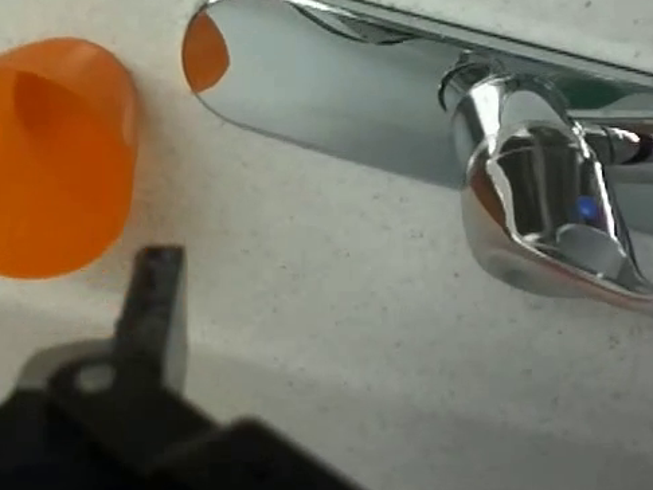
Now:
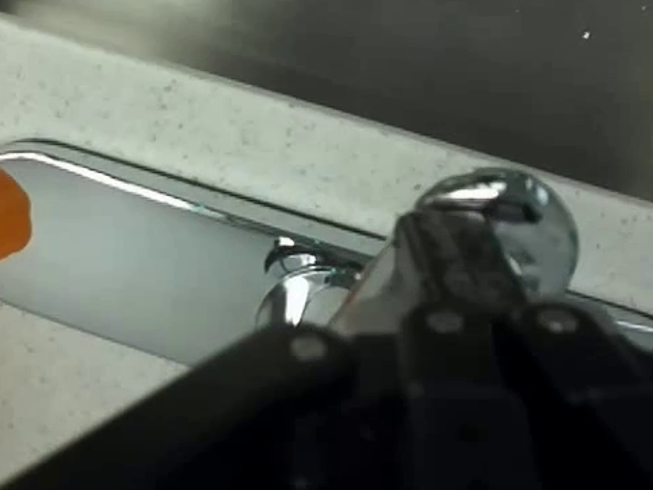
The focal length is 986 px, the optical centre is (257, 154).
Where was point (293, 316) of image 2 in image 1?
[489, 121]
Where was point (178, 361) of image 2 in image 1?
[374, 167]
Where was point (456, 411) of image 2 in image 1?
on the gripper
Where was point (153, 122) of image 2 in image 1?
out of view
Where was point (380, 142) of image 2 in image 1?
out of view
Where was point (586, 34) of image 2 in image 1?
out of view
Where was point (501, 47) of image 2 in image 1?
out of view
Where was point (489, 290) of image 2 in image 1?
on the gripper
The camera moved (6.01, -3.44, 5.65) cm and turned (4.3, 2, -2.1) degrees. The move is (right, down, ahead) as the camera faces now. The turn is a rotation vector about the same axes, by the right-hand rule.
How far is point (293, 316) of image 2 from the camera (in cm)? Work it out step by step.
Same point in image 1: (489, 121)
Lens distortion: small
Without the rotation = (489, 121) rotated by (-4.3, -2, 2.1) degrees = (453, 203)
Shift in x = 453 - 293 = 160 px
Pixels from centre = 453 - 257 = 196 px
Depth = (focal length × move right - pixels from centre × move ahead) / shift = (986 × 6.01 - 196 × 5.65) / 160 = (5925.86 - 1107.4) / 160 = 4818.46 / 160 = 30.1 cm
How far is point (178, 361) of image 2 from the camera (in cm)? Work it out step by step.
Same point in image 1: (374, 167)
Lens distortion: small
Without the rotation = (374, 167) rotated by (-4.3, -2, 2.1) degrees = (338, 245)
Shift in x = 338 - 178 = 160 px
Pixels from centre = 338 - 257 = 81 px
Depth = (focal length × move right - pixels from centre × move ahead) / shift = (986 × 6.01 - 81 × 5.65) / 160 = (5925.86 - 457.65) / 160 = 5468.21 / 160 = 34.2 cm
